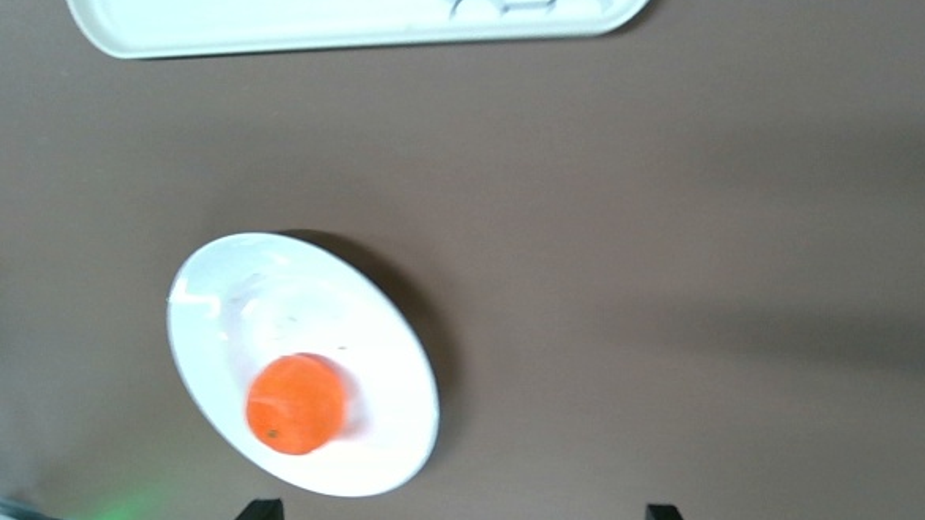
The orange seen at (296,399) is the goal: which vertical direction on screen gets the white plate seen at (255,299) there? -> down
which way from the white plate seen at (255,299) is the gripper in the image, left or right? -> right
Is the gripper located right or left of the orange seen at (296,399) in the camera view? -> right
